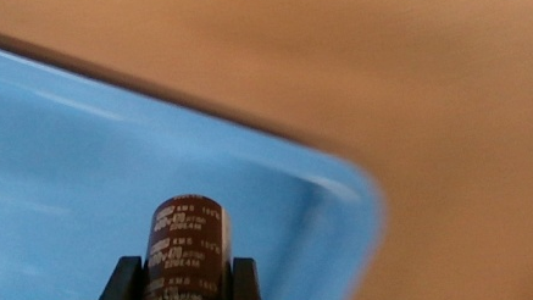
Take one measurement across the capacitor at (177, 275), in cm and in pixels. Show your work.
True size ≈ 2.6 cm
Opposite edges: (144, 275), (229, 275)
Apparent size = 229 − 144 = 85 px
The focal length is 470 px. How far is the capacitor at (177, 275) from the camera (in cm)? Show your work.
Distance = focal length × true size / apparent size = 470 × 2.6 / 85 = 14.4 cm
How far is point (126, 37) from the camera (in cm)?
23.5
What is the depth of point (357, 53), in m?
0.24
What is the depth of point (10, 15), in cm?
23.2
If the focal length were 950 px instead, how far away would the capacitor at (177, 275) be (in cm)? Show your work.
Distance = focal length × true size / apparent size = 950 × 2.6 / 85 = 29.1 cm
